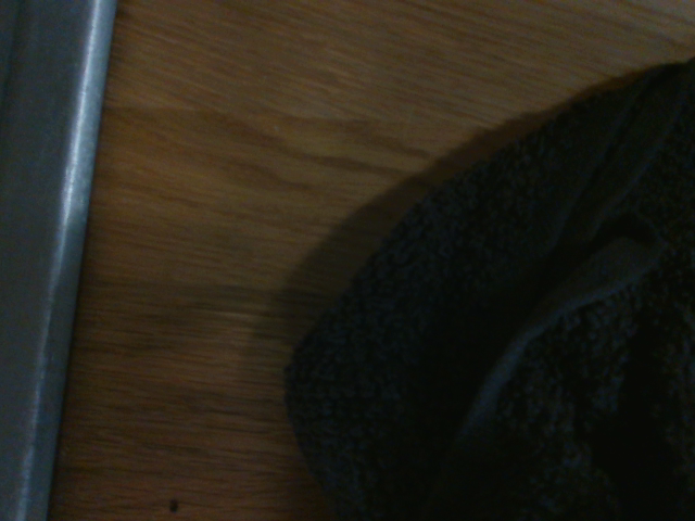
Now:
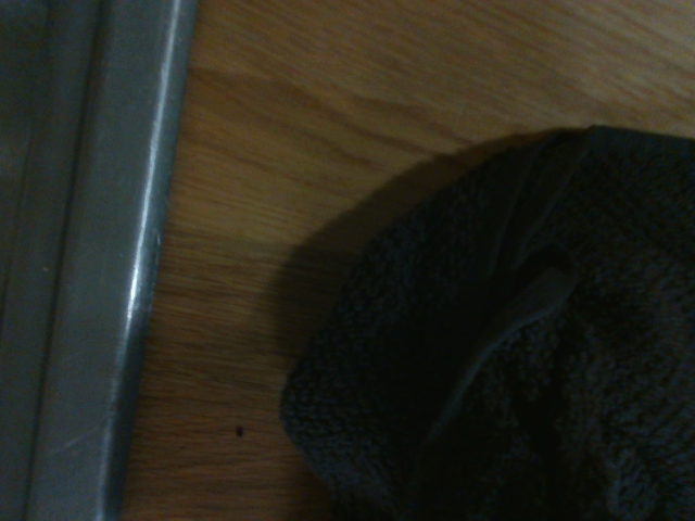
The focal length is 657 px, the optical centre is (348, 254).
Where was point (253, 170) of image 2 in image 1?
[179, 208]
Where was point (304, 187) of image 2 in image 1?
[237, 223]
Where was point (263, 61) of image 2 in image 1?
[183, 88]
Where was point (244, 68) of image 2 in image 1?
[163, 97]
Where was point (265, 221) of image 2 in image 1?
[195, 264]
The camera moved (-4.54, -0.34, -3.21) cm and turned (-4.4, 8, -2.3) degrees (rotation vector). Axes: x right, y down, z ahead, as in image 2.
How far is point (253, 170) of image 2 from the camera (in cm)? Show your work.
Same point in image 1: (179, 208)
Lens distortion: small
Without the rotation = (179, 208) rotated by (4.4, -8, 2.3) degrees = (78, 144)
Disparity in x = 78 - 253 = -175 px
Pixels from centre = 78 - 348 = -270 px
Depth = (focal length × move right - pixels from centre × move ahead) / disparity = (657 × (-4.54) - (-270) × (-3.21)) / (-175) = (-2982.78 - 866.7) / (-175) = -3849.48 / (-175) = 22.0 cm
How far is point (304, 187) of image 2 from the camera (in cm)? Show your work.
Same point in image 1: (237, 223)
Lens distortion: small
Without the rotation = (237, 223) rotated by (4.4, -8, 2.3) degrees = (141, 164)
Disparity in x = 141 - 304 = -163 px
Pixels from centre = 141 - 348 = -207 px
Depth = (focal length × move right - pixels from centre × move ahead) / disparity = (657 × (-4.54) - (-207) × (-3.21)) / (-163) = (-2982.78 - 664.47) / (-163) = -3647.25 / (-163) = 22.4 cm
